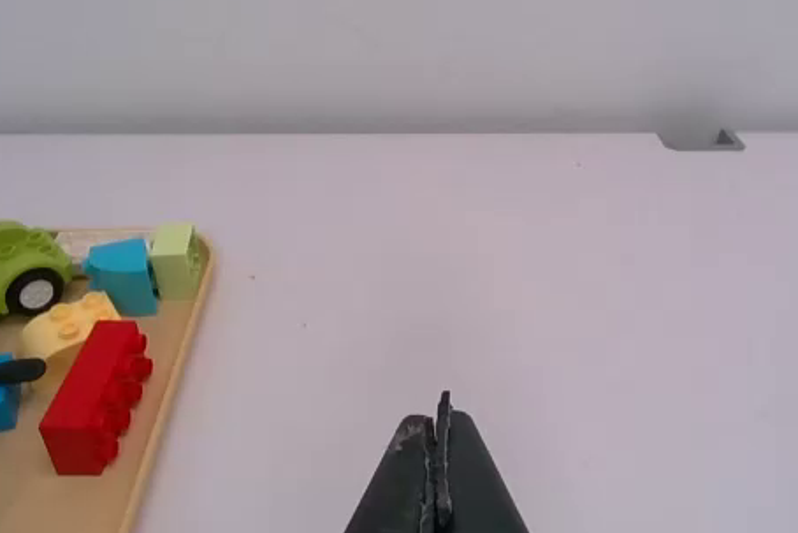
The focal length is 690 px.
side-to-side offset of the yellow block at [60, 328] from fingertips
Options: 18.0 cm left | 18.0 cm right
18.0 cm left

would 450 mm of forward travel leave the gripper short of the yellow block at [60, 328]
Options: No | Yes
No

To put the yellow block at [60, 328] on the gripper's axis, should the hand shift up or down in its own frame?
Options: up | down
down

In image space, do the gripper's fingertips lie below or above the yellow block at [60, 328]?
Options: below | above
below

